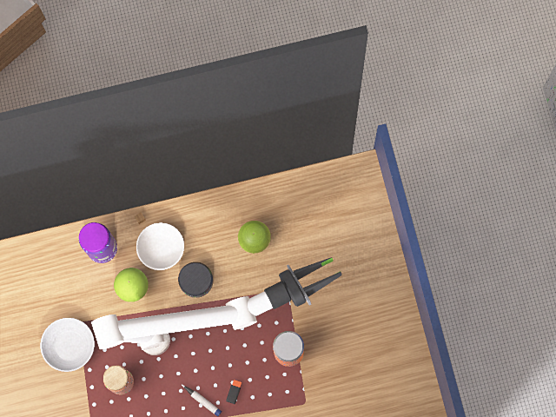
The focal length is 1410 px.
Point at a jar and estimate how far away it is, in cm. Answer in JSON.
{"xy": [118, 380], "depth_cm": 332.3}
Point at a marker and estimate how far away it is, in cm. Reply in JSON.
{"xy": [203, 401], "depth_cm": 340.5}
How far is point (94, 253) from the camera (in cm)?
336.9
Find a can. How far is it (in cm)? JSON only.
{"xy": [195, 280], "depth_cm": 345.0}
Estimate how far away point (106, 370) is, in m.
3.329
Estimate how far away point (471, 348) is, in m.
4.372
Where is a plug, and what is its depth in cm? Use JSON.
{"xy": [234, 392], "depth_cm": 341.2}
